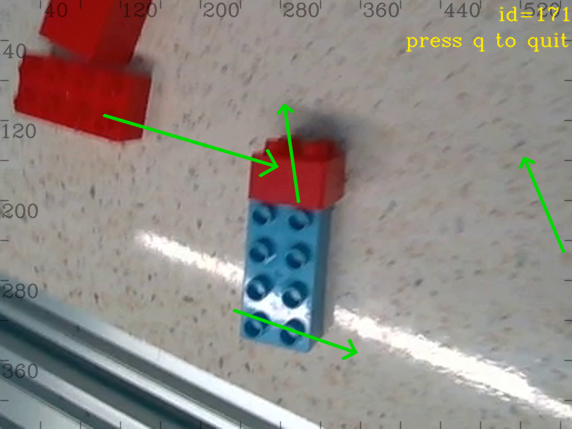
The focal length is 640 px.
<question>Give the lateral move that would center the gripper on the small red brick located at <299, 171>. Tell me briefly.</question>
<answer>Roughly 0.9 cm to the right for the small red brick located at <299, 171>.</answer>
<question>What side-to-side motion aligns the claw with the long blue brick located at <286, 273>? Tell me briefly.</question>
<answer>That's 0.5 cm to the right.</answer>
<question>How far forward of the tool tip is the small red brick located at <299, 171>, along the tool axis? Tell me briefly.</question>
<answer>14.6 cm more.</answer>
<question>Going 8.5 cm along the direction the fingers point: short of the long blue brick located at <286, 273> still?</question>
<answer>yes</answer>
